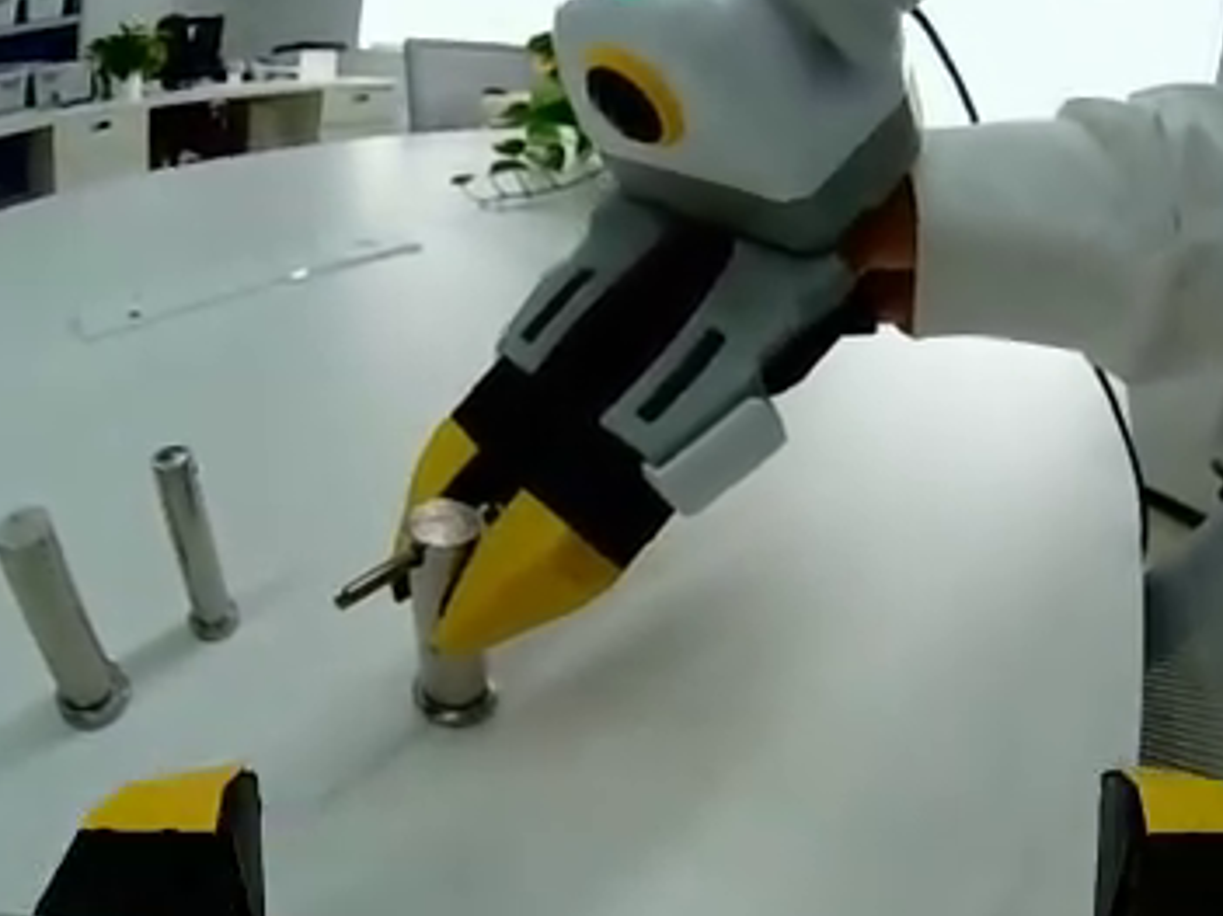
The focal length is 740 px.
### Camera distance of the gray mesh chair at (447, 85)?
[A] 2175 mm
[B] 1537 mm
B

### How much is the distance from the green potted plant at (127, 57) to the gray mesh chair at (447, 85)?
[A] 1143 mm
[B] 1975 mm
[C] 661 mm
B

